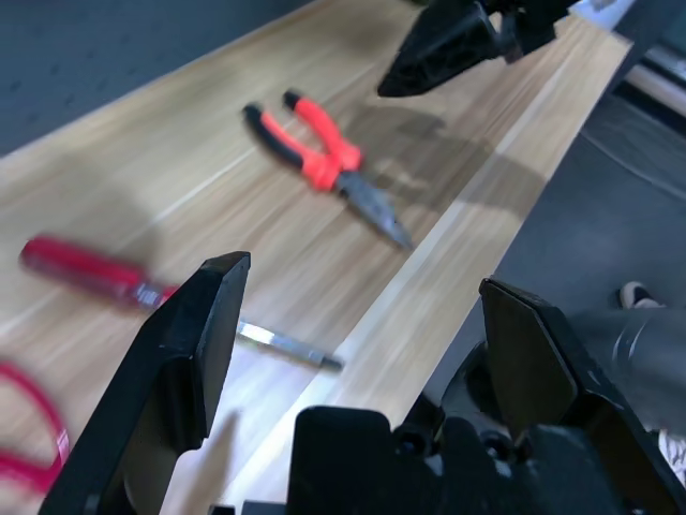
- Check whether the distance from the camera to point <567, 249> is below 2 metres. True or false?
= True.
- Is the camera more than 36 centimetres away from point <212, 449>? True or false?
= False.
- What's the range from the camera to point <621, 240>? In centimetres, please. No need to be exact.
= 117
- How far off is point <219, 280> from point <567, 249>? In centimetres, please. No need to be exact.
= 121
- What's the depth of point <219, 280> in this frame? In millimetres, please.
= 99
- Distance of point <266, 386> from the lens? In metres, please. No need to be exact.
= 0.22
